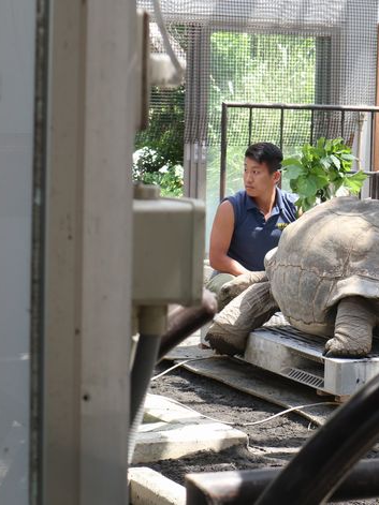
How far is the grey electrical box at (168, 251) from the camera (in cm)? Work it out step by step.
Edge pixels: (168, 198), (168, 304)
Physical size ≈ 10.4 cm
Size in pixels = 304 - 198 = 106 px
Focal length ≈ 1150 px
Distance = focal length · physical size / size in pixels = 1150 · 10.4 / 106 = 112.8 cm
